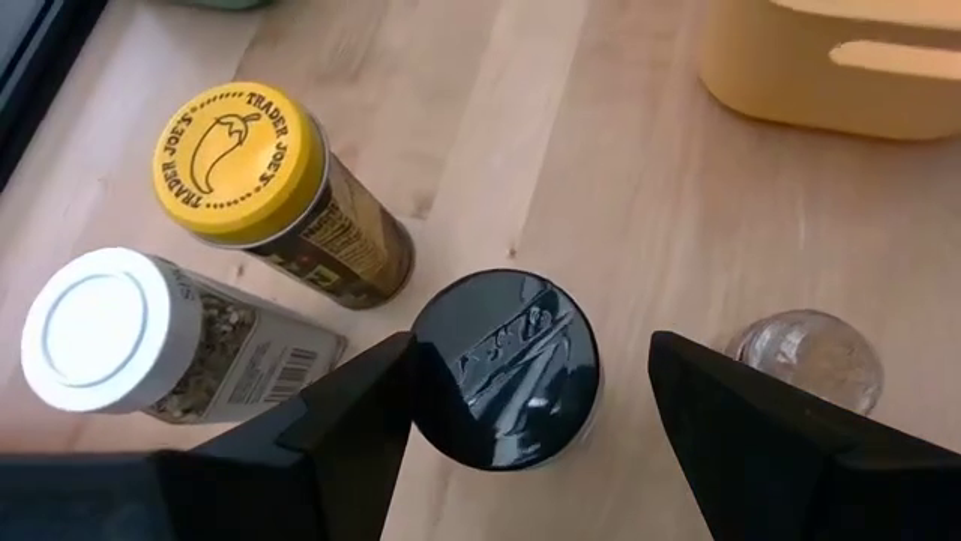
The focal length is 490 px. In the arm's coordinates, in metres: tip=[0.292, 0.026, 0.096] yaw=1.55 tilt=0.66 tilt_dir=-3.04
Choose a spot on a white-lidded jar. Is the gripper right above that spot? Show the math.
White-lidded jar: pixel (102, 326)
Spot straight below the gripper: (529, 360)
Gap right in the picture ≈ -0.110 m
Gap up in the picture ≈ 0.011 m
Picture right, in the arm's axes = (cos(yaw), sin(yaw)) = (cos(1.55), sin(1.55)) = (0.021, 1.000)
Picture up, in the arm's axes = (-sin(yaw), cos(yaw)) = (-1.000, 0.021)
Move = gap right × picture right + gap up × picture up = -0.110 × (0.021, 1.000) + 0.011 × (-1.000, 0.021) = (-0.013, -0.110) m
New position = tip + move = (0.292, 0.026) + (-0.013, -0.110) = (0.279, -0.084) m
Distance to move = √((-0.013)² + (-0.110)²) = 0.111 m
Lined up (within 0.02 m)? 0.111 ≥ 0.02, so no
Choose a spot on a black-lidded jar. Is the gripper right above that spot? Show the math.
Black-lidded jar: pixel (505, 368)
Spot straight below the gripper: (529, 360)
Gap right in the picture ≈ -0.006 m
Gap up in the picture ≈ -0.002 m
Picture right, in the arm's axes = (cos(yaw), sin(yaw)) = (cos(1.55), sin(1.55)) = (0.021, 1.000)
Picture up, in the arm's axes = (-sin(yaw), cos(yaw)) = (-1.000, 0.021)
Move = gap right × picture right + gap up × picture up = -0.006 × (0.021, 1.000) + (-0.002) × (-1.000, 0.021) = (0.002, -0.006) m
New position = tip + move = (0.292, 0.026) + (0.002, -0.006) = (0.294, 0.020) m
Distance to move = √(0.002² + (-0.006)²) = 0.006 m
Lined up (within 0.02 m)? 0.006 < 0.02, so yes
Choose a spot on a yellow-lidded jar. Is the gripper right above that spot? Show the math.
Yellow-lidded jar: pixel (239, 163)
Spot straight below the gripper: (529, 360)
Gap right in the picture ≈ -0.077 m
Gap up in the picture ≈ 0.054 m
Picture right, in the arm's axes = (cos(yaw), sin(yaw)) = (cos(1.55), sin(1.55)) = (0.021, 1.000)
Picture up, in the arm's axes = (-sin(yaw), cos(yaw)) = (-1.000, 0.021)
Move = gap right × picture right + gap up × picture up = -0.077 × (0.021, 1.000) + 0.054 × (-1.000, 0.021) = (-0.056, -0.076) m
New position = tip + move = (0.292, 0.026) + (-0.056, -0.076) = (0.236, -0.050) m
Distance to move = √((-0.056)² + (-0.076)²) = 0.094 m
Lined up (within 0.02 m)? 0.094 ≥ 0.02, so no
